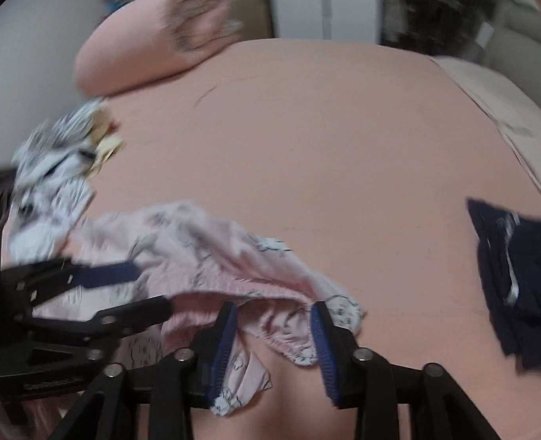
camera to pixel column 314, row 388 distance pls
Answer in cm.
14.6 centimeters

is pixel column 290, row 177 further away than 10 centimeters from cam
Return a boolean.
True

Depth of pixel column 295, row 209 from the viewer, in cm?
24.3 centimeters

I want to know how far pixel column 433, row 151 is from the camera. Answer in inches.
11.6 inches

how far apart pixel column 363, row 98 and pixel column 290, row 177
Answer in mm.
263 millimeters

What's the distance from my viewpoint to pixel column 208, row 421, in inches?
5.2 inches

